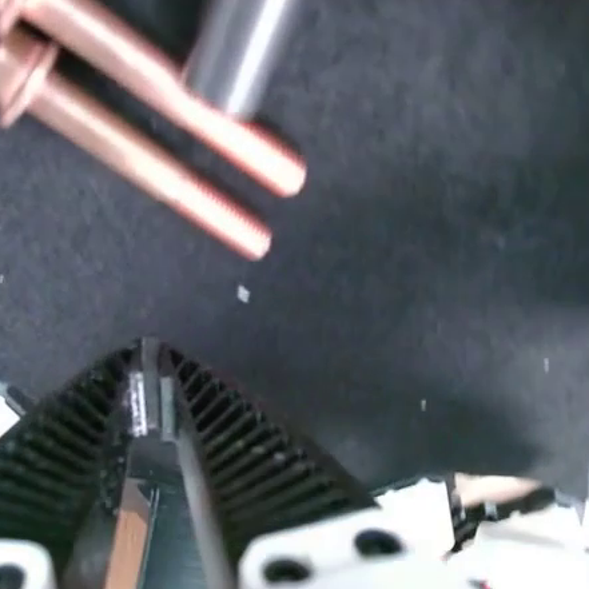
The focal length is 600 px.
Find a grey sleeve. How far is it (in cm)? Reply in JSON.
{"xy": [242, 31], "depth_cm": 11.0}
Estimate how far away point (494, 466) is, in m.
0.19
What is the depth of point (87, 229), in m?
0.16
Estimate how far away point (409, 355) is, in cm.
16.7
